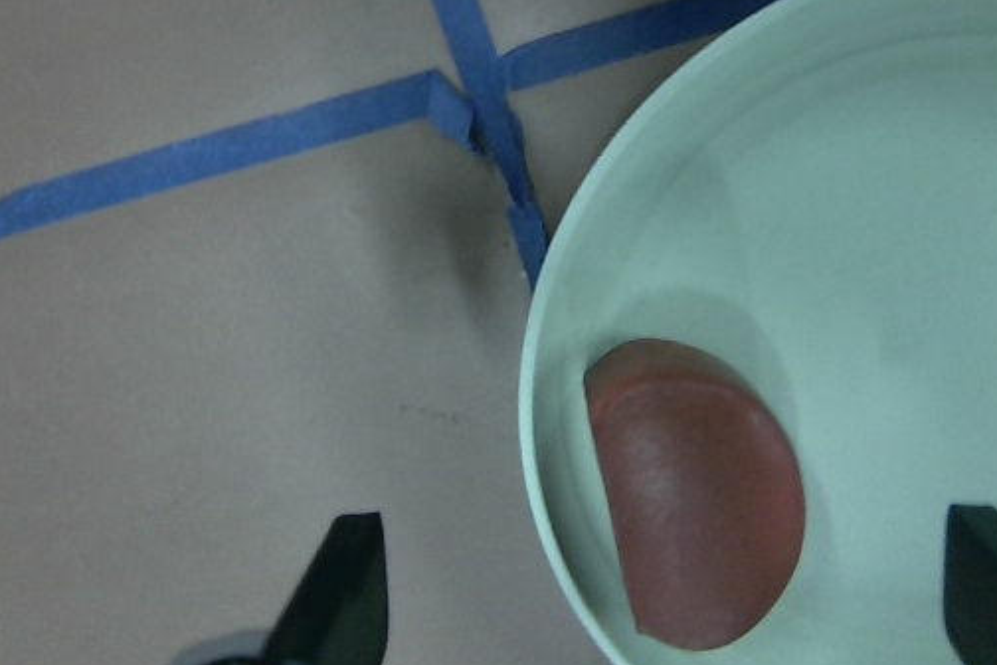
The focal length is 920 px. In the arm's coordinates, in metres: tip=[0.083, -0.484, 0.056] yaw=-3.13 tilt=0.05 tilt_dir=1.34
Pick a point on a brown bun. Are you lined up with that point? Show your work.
Brown bun: pixel (699, 489)
Where the gripper would land: (652, 481)
Gap right in the image ≈ 0.009 m
Gap up in the image ≈ -0.002 m
Image right, in the arm's axes = (cos(yaw), sin(yaw)) = (cos(-3.13), sin(-3.13)) = (-1.000, -0.012)
Image up, in the arm's axes = (-sin(yaw), cos(yaw)) = (0.012, -1.000)
Move = gap right * image right + gap up * image up = 0.009 * (-1.000, -0.012) + (-0.002) * (0.012, -1.000) = (-0.009, 0.002) m
New position = tip + move = (0.083, -0.484) + (-0.009, 0.002) = (0.074, -0.482) m
Distance to move = sqrt((-0.009)^2 + 0.002^2) = 0.009 m
Lined up (within 0.02 m)? 0.009 < 0.02, so yes
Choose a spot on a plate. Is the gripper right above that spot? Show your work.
Plate: pixel (978, 181)
Where the gripper would land: (652, 481)
Gap right in the image ≈ 0.076 m
Gap up in the image ≈ 0.053 m
Image right, in the arm's axes = (cos(yaw), sin(yaw)) = (cos(-3.13), sin(-3.13)) = (-1.000, -0.012)
Image up, in the arm's axes = (-sin(yaw), cos(yaw)) = (0.012, -1.000)
Move = gap right * image right + gap up * image up = 0.076 * (-1.000, -0.012) + 0.053 * (0.012, -1.000) = (-0.075, -0.054) m
New position = tip + move = (0.083, -0.484) + (-0.075, -0.054) = (0.008, -0.538) m
Distance to move = sqrt((-0.075)^2 + (-0.054)^2) = 0.092 m
Lined up (within 0.02 m)? 0.092 >= 0.02, so no
